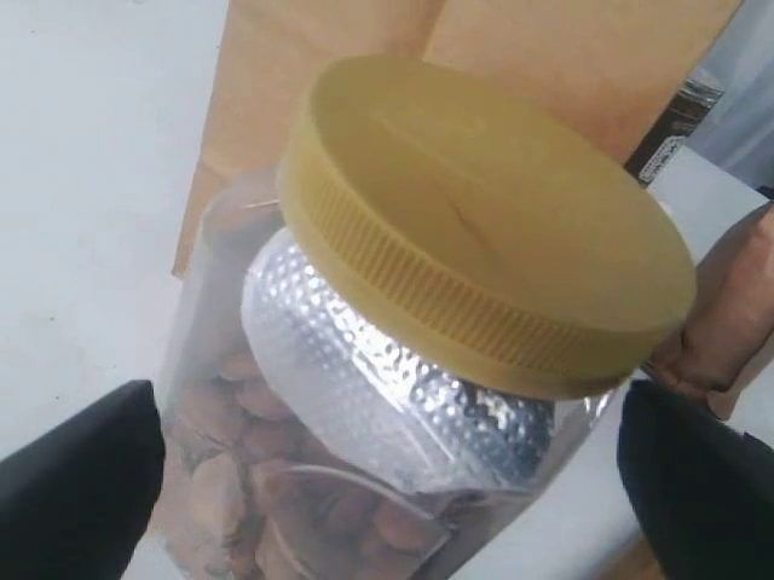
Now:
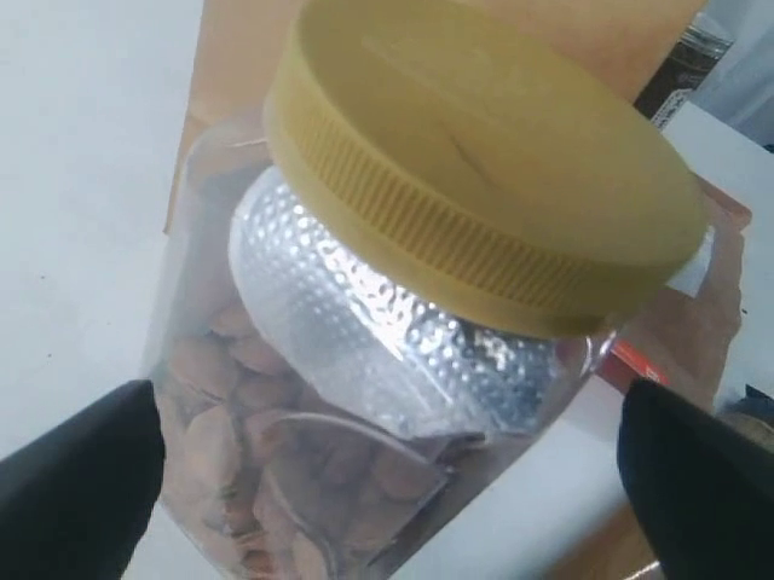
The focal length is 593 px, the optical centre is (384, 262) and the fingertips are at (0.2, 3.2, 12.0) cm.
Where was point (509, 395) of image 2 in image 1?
[510, 454]
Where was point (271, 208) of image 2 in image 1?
[283, 267]
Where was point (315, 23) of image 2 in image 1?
[326, 96]
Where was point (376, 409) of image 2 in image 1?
[380, 464]
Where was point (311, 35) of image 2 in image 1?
[324, 107]
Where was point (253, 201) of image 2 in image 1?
[266, 259]
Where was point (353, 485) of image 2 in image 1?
[356, 533]
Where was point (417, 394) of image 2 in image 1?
[421, 450]
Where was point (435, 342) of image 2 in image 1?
[439, 401]
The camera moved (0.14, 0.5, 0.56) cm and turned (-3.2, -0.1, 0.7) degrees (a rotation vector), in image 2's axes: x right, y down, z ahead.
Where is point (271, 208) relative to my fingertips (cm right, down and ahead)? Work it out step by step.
Match in image 1: (283, 267)
Lens distortion: small
Corrected for the turn = (283, 267) rotated by (3.2, 0.1, -0.7) degrees = (284, 235)
Disparity in y = 235 - 208 = 27 px
Pixels from centre = 235 - 262 = -27 px
Depth = (focal length · move down - pixels from centre · move ahead) / disparity = (593 · 0.5 - (-27) · 0.56) / 27 = (296.5 - (-15.12)) / 27 = 311.62 / 27 = 11.5 cm
Right of the camera = (x - centre x) · depth / focal length = (271 - 384) · 11.5 / 593 = -2.2 cm
Down from the camera = (y - centre y) · depth / focal length = (208 - 262) · 11.5 / 593 = -1.0 cm
From the fingertips = (right, down, depth) - fingertips = (-2.2, -1.0, 11.5) - (0.2, 3.2, 12.0) = (-2.4, -4.2, -0.5) cm
Would the fingertips close on that exact spot? no
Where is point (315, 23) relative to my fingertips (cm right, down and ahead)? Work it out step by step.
Match in image 1: (326, 96)
Lens distortion: small
Corrected for the turn = (326, 96) rotated by (3.2, 0.1, -0.7) degrees = (324, 60)
Disparity in y = 60 - 23 = 37 px
Pixels from centre = 60 - 262 = -202 px
Depth = (focal length · move down - pixels from centre · move ahead) / disparity = (593 · 0.5 - (-202) · 0.56) / 37 = (296.5 - (-113.12)) / 37 = 409.62 / 37 = 11.1 cm
Right of the camera = (x - centre x) · depth / focal length = (315 - 384) · 11.1 / 593 = -1.3 cm
Down from the camera = (y - centre y) · depth / focal length = (23 - 262) · 11.1 / 593 = -4.5 cm
From the fingertips = (right, down, depth) - fingertips = (-1.3, -4.5, 11.1) - (0.2, 3.2, 12.0) = (-1.5, -7.7, -0.9) cm
Would the fingertips close on that exact spot? no
